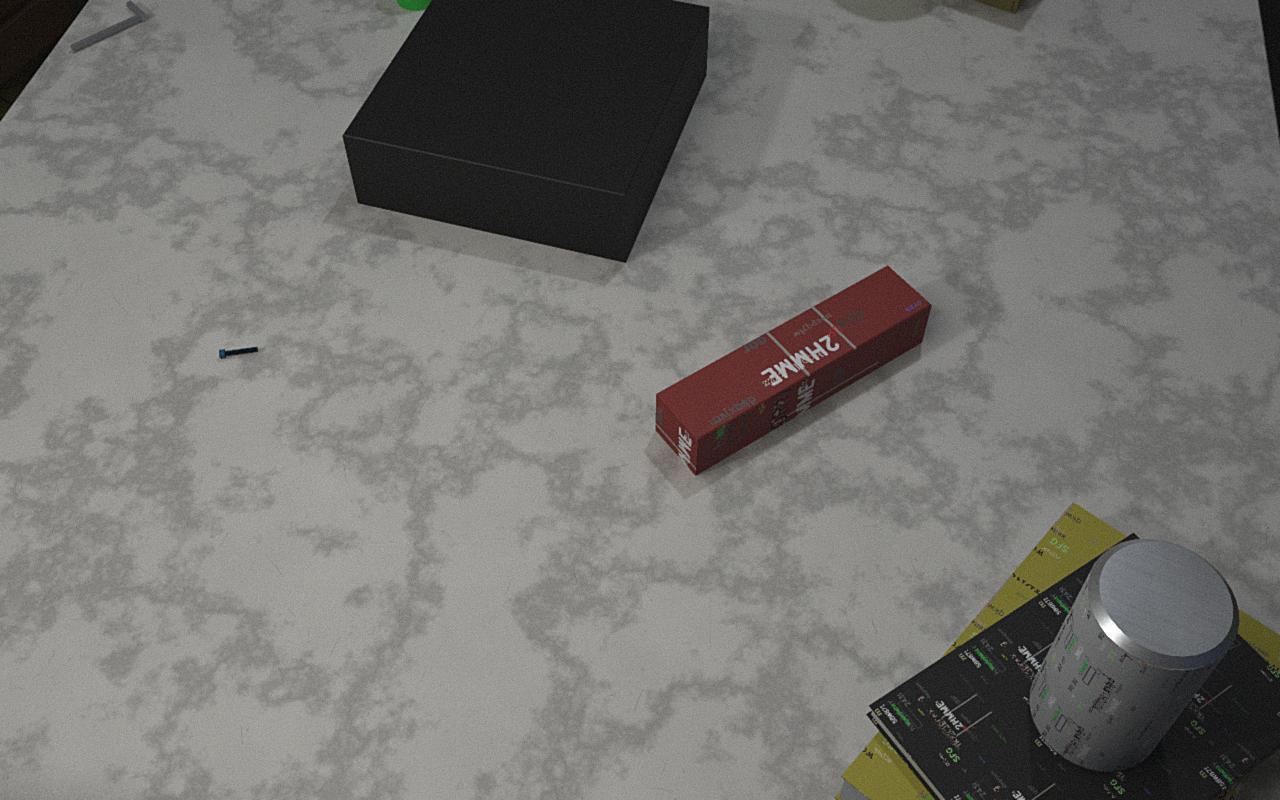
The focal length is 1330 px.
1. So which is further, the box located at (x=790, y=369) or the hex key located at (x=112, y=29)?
The hex key.
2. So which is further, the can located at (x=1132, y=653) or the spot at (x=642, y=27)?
The spot at (x=642, y=27).
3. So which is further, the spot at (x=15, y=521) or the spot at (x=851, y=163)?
The spot at (x=851, y=163).
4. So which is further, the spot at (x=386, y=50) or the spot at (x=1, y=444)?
The spot at (x=386, y=50).
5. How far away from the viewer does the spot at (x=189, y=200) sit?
981 mm.
